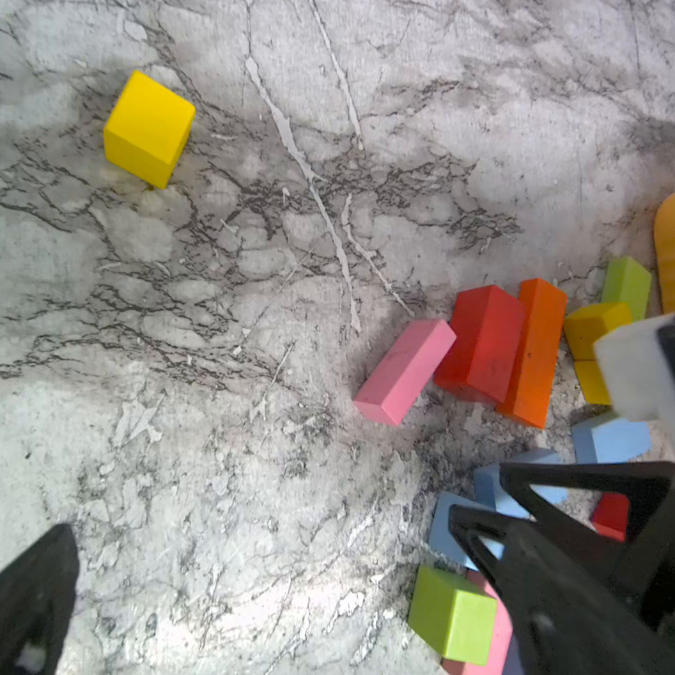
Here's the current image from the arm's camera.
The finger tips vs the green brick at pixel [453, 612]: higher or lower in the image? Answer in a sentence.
In the image, the finger tips appear higher than the green brick at pixel [453, 612].
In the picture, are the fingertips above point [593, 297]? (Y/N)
N.
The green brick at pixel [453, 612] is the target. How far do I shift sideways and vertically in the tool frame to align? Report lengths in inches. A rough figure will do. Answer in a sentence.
The sideways and vertical offset from the gripper's axis to the green brick at pixel [453, 612] is 3 in to the right and 5 in down.
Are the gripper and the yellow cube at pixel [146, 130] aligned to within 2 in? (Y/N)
N.
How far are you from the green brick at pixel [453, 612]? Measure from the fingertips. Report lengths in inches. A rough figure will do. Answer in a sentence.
The fingertips are 7 in from the green brick at pixel [453, 612].
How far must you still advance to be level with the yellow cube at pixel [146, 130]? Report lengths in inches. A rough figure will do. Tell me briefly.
Approximately 5 in.
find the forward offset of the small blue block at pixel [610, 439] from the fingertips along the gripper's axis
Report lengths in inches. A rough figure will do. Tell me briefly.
About 6 in.
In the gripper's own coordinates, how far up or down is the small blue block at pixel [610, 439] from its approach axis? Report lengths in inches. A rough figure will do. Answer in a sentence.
The gripper's vertical error to the small blue block at pixel [610, 439], expressed in its own frame, is 5 in down.
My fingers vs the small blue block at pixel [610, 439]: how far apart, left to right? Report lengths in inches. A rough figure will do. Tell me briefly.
Estimate: 9 in to the right.
